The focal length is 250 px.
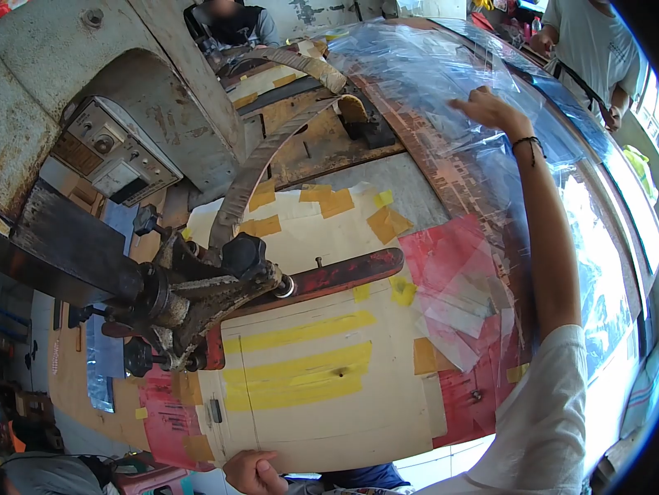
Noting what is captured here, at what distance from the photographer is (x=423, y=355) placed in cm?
27.1

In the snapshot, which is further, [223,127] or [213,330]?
[223,127]

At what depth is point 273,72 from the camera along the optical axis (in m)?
0.591

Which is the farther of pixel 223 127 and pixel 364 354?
pixel 223 127

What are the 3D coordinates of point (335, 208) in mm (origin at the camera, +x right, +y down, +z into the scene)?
(8, -58, 371)

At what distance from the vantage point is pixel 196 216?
42.8cm

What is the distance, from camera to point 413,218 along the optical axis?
34.8 cm

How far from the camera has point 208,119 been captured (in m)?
0.316

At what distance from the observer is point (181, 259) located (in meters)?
0.240

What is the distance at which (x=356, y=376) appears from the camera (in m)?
0.276

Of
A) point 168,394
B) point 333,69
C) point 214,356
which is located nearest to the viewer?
point 214,356

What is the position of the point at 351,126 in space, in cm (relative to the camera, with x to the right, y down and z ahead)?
(4.4, -22.0, 42.6)

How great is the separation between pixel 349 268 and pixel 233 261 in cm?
13.0

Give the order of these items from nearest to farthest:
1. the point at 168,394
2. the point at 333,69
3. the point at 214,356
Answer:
the point at 214,356 → the point at 168,394 → the point at 333,69

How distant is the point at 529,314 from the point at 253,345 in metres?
0.375

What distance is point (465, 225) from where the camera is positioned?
0.318 metres

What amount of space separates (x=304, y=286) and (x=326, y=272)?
27mm

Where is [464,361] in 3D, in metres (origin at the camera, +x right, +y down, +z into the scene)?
(0.169, 0.138, 0.257)

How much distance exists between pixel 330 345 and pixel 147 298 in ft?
0.704

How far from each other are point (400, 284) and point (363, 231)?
9.0cm

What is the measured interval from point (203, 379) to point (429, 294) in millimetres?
333

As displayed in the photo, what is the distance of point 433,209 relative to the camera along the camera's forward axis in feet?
1.143
